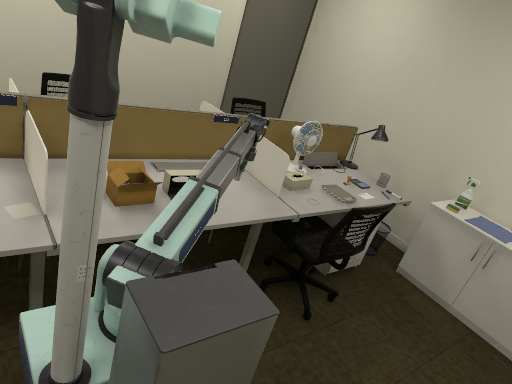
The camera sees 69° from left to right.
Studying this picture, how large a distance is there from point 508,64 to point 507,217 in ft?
4.073

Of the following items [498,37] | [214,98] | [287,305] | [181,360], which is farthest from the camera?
[214,98]

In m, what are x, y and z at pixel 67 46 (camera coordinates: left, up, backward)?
(1.613, 1.245, -3.206)

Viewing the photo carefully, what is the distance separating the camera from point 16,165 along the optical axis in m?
1.768

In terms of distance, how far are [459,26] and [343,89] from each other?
130.5 cm

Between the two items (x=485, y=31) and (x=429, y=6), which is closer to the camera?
(x=485, y=31)

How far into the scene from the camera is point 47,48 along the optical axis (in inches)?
123.24

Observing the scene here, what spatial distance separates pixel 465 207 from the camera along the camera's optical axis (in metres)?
3.162

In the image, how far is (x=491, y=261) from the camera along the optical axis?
278.3cm

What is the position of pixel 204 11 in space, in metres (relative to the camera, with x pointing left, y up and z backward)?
(0.068, 0.239, -0.496)

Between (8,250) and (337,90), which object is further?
(337,90)

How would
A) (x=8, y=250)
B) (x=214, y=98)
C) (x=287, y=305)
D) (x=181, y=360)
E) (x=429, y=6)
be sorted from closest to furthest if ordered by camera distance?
1. (x=181, y=360)
2. (x=8, y=250)
3. (x=287, y=305)
4. (x=429, y=6)
5. (x=214, y=98)

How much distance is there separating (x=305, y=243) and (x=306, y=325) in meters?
0.542

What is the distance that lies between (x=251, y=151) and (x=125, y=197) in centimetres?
65.3

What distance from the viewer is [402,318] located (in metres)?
2.821

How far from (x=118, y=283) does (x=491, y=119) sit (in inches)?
132.98

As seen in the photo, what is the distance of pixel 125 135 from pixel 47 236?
0.860 meters

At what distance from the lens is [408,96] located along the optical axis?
369.8 cm

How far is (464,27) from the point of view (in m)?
3.269

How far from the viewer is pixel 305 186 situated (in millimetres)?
2516

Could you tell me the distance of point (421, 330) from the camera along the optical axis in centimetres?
275.7

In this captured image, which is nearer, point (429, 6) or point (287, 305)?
point (287, 305)

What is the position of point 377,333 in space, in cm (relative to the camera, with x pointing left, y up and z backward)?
(-84.0, -97.8, -259.0)
